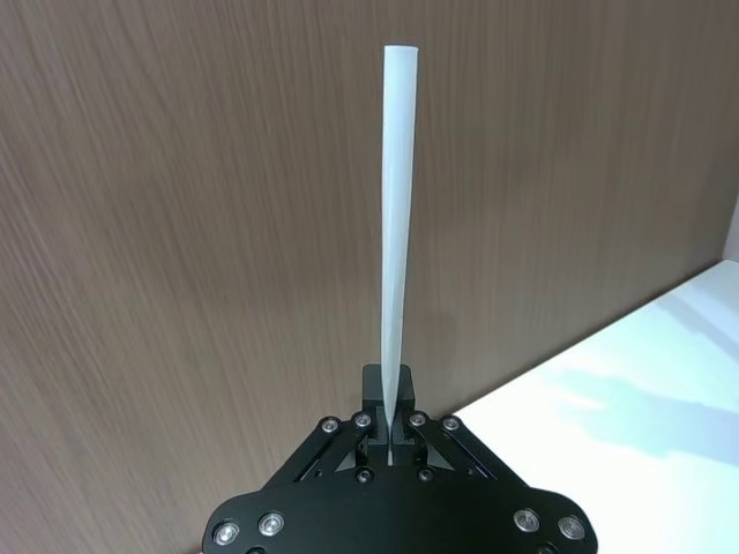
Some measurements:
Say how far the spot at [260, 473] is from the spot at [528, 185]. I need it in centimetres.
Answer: 31.4 centimetres
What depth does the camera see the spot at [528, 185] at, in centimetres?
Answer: 37.7 centimetres
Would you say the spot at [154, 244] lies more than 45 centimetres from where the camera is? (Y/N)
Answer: N
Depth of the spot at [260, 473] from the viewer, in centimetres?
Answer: 34.5 centimetres
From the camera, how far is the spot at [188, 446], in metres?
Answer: 0.304 metres
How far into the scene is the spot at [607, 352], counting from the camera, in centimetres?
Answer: 48.8 centimetres
